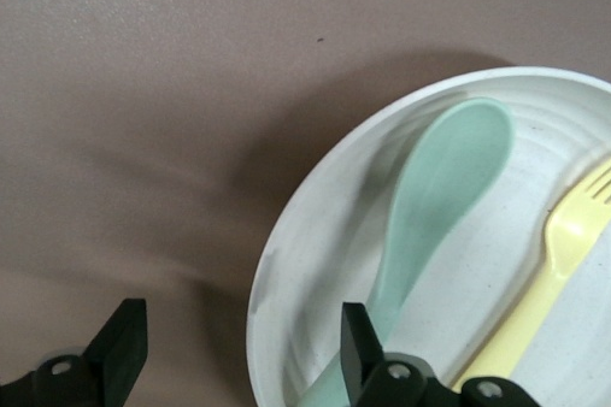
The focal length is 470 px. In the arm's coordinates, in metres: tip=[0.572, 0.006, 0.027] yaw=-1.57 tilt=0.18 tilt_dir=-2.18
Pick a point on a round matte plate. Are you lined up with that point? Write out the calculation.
Round matte plate: pixel (586, 367)
Where the gripper would land: (236, 296)
Offset right in the image ≈ 0.166 m
Offset up in the image ≈ -0.051 m
Image right, in the arm's axes = (cos(yaw), sin(yaw)) = (cos(-1.57), sin(-1.57)) = (0.001, -1.000)
Image up, in the arm's axes = (-sin(yaw), cos(yaw)) = (1.000, 0.001)
Move = offset right · image right + offset up · image up = 0.166 · (0.001, -1.000) + (-0.051) · (1.000, 0.001) = (-0.051, -0.166) m
Goal = tip + move = (0.572, 0.006) + (-0.051, -0.166) = (0.521, -0.160) m
Length of the move = √((-0.051)² + (-0.166)²) = 0.174 m
Lined up (within 0.02 m)? 0.174 ≥ 0.02, so no
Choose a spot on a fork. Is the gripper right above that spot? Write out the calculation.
Fork: pixel (588, 206)
Where the gripper would land: (236, 296)
Offset right in the image ≈ 0.153 m
Offset up in the image ≈ 0.032 m
Image right, in the arm's axes = (cos(yaw), sin(yaw)) = (cos(-1.57), sin(-1.57)) = (0.001, -1.000)
Image up, in the arm's axes = (-sin(yaw), cos(yaw)) = (1.000, 0.001)
Move = offset right · image right + offset up · image up = 0.153 · (0.001, -1.000) + 0.032 · (1.000, 0.001) = (0.032, -0.153) m
Goal = tip + move = (0.572, 0.006) + (0.032, -0.153) = (0.604, -0.147) m
Length of the move = √(0.032² + (-0.153)²) = 0.156 m
Lined up (within 0.02 m)? 0.156 ≥ 0.02, so no
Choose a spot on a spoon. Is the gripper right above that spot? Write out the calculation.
Spoon: pixel (457, 158)
Where the gripper would land: (236, 296)
Offset right in the image ≈ 0.085 m
Offset up in the image ≈ 0.058 m
Image right, in the arm's axes = (cos(yaw), sin(yaw)) = (cos(-1.57), sin(-1.57)) = (0.001, -1.000)
Image up, in the arm's axes = (-sin(yaw), cos(yaw)) = (1.000, 0.001)
Move = offset right · image right + offset up · image up = 0.085 · (0.001, -1.000) + 0.058 · (1.000, 0.001) = (0.058, -0.085) m
Goal = tip + move = (0.572, 0.006) + (0.058, -0.085) = (0.630, -0.079) m
Length of the move = √(0.058² + (-0.085)²) = 0.103 m
Lined up (within 0.02 m)? 0.103 ≥ 0.02, so no
